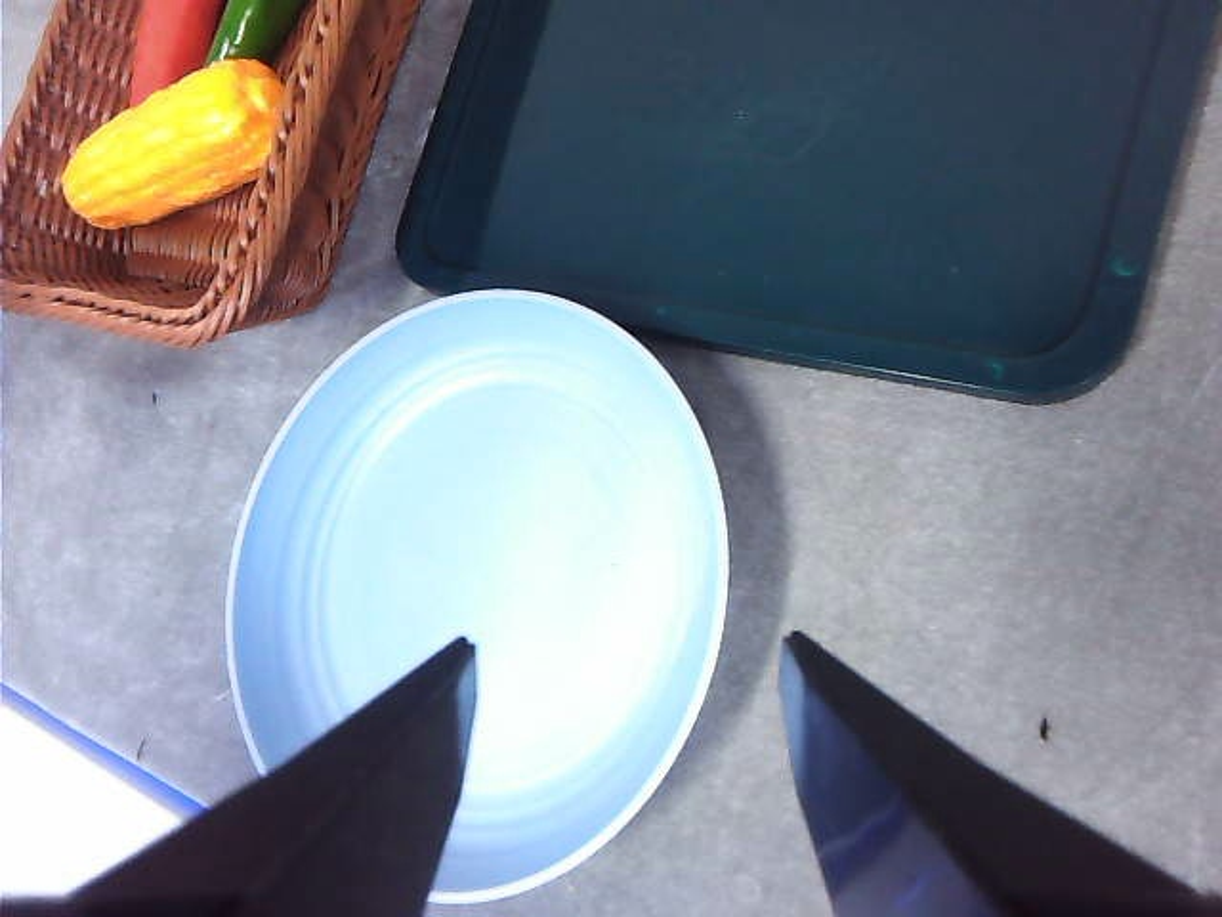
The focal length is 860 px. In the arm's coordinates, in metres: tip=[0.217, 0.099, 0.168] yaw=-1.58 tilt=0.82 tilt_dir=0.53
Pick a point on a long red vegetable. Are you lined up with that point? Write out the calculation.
Long red vegetable: at (172, 56)
Where the gripper would land, going straight down: (869, 698)
Error right in the picture ≈ -0.273 m
Error up in the picture ≈ 0.278 m
Picture right, in the arm's axes = (cos(yaw), sin(yaw)) = (cos(-1.58), sin(-1.58)) = (-0.009, -1.000)
Picture up, in the arm's axes = (-sin(yaw), cos(yaw)) = (1.000, -0.009)
Move = error right × picture right + error up × picture up = -0.273 × (-0.009, -1.000) + 0.278 × (1.000, -0.009) = (0.280, 0.270) m
New position = tip + move = (0.217, 0.099) + (0.280, 0.270) = (0.497, 0.369) m
Distance to move = √(0.280² + 0.270²) = 0.389 m
Lined up (within 0.02 m)? 0.389 ≥ 0.02, so no
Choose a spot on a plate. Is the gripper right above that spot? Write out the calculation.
Plate: at (493, 476)
Where the gripper would land, going straight down: (869, 698)
Error right in the picture ≈ -0.130 m
Error up in the picture ≈ 0.079 m
Picture right, in the arm's axes = (cos(yaw), sin(yaw)) = (cos(-1.58), sin(-1.58)) = (-0.009, -1.000)
Picture up, in the arm's axes = (-sin(yaw), cos(yaw)) = (1.000, -0.009)
Move = error right × picture right + error up × picture up = -0.130 × (-0.009, -1.000) + 0.079 × (1.000, -0.009) = (0.080, 0.129) m
New position = tip + move = (0.217, 0.099) + (0.080, 0.129) = (0.297, 0.228) m
Distance to move = √(0.080² + 0.129²) = 0.152 m
Lined up (within 0.02 m)? 0.152 ≥ 0.02, so no
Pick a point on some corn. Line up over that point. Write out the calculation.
Corn: at (197, 138)
Where the gripper would land, going straight down: (869, 698)
Error right in the picture ≈ -0.239 m
Error up in the picture ≈ 0.219 m
Picture right, in the arm's axes = (cos(yaw), sin(yaw)) = (cos(-1.58), sin(-1.58)) = (-0.009, -1.000)
Picture up, in the arm's axes = (-sin(yaw), cos(yaw)) = (1.000, -0.009)
Move = error right × picture right + error up × picture up = -0.239 × (-0.009, -1.000) + 0.219 × (1.000, -0.009) = (0.221, 0.237) m
New position = tip + move = (0.217, 0.099) + (0.221, 0.237) = (0.438, 0.336) m
Distance to move = √(0.221² + 0.237²) = 0.324 m
Lined up already (within 0.02 m)? 0.324 ≥ 0.02, so no
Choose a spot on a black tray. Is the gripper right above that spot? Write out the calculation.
Black tray: at (909, 190)
Where the gripper would land, going straight down: (869, 698)
Error right in the picture ≈ 0.027 m
Error up in the picture ≈ 0.151 m
Picture right, in the arm's axes = (cos(yaw), sin(yaw)) = (cos(-1.58), sin(-1.58)) = (-0.009, -1.000)
Picture up, in the arm's axes = (-sin(yaw), cos(yaw)) = (1.000, -0.009)
Move = error right × picture right + error up × picture up = 0.027 × (-0.009, -1.000) + 0.151 × (1.000, -0.009) = (0.151, -0.028) m
New position = tip + move = (0.217, 0.099) + (0.151, -0.028) = (0.368, 0.071) m
Distance to move = √(0.151² + (-0.028)²) = 0.154 m
Lined up (within 0.02 m)? 0.154 ≥ 0.02, so no
